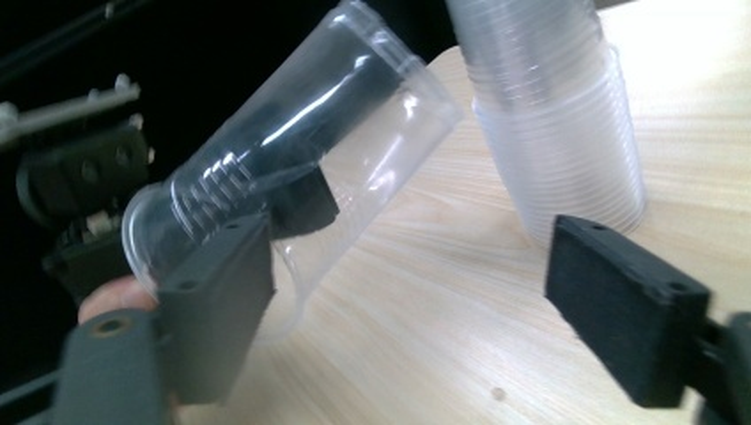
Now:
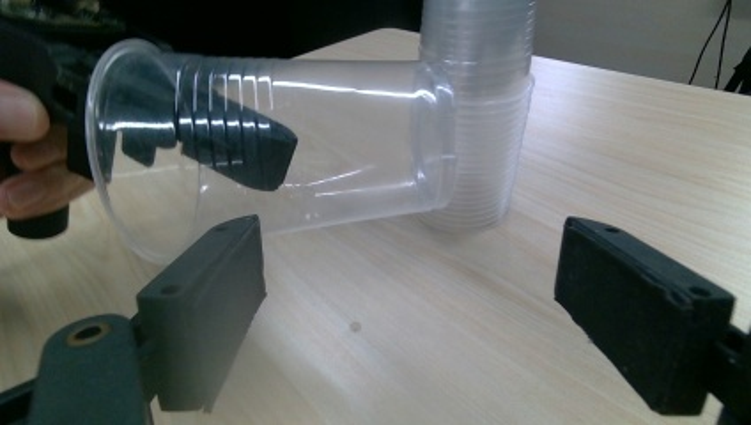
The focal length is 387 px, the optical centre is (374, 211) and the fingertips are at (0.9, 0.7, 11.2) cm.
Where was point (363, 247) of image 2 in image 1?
[485, 294]
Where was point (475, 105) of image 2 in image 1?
[555, 109]
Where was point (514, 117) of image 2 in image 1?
[610, 100]
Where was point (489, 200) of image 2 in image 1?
[618, 201]
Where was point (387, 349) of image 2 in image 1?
[539, 416]
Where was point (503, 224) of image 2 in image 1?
[646, 221]
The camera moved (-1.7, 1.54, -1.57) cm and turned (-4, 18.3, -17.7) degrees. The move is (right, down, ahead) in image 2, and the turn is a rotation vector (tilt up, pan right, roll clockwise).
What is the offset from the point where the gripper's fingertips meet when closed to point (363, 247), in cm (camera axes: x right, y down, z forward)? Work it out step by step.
Same point in image 1: (485, 294)
Lens distortion: small
With the camera's turn undone = (485, 294) rotated by (4, -18.3, 17.7) degrees = (335, 274)
Parallax in x = 335 - 363 = -28 px
Pixels from centre = 335 - 374 = -39 px
Depth = (focal length * move right - pixels from centre * move ahead) / parallax = (387 * (-1.7) - (-39) * (-1.57)) / (-28) = (-657.9 - 61.23) / (-28) = -719.13 / (-28) = 25.7 cm
Right of the camera = (x - centre x) * depth / focal length = (363 - 374) * 25.7 / 387 = -0.7 cm
Down from the camera = (y - centre y) * depth / focal length = (247 - 211) * 25.7 / 387 = 2.4 cm
From the fingertips = (right, down, depth) - fingertips = (-0.7, 2.4, 25.7) - (0.9, 0.7, 11.2) = (-1.6, 1.7, 14.5) cm
If I closed now, would that point be between the fingertips? no
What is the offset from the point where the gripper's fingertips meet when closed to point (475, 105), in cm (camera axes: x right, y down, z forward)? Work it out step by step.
Same point in image 1: (555, 109)
Lens distortion: small
With the camera's turn undone = (555, 109) rotated by (4, -18.3, 17.7) degrees = (447, 129)
Parallax in x = 447 - 475 = -28 px
Pixels from centre = 447 - 374 = 73 px
Depth = (focal length * move right - pixels from centre * move ahead) / parallax = (387 * (-1.7) - 73 * (-1.57)) / (-28) = (-657.9 - (-114.61)) / (-28) = -543.29 / (-28) = 19.4 cm
Right of the camera = (x - centre x) * depth / focal length = (475 - 374) * 19.4 / 387 = 5.1 cm
Down from the camera = (y - centre y) * depth / focal length = (105 - 211) * 19.4 / 387 = -5.3 cm
From the fingertips = (right, down, depth) - fingertips = (5.1, -5.3, 19.4) - (0.9, 0.7, 11.2) = (4.2, -6.0, 8.2) cm
If I closed now, would that point be between the fingertips? no
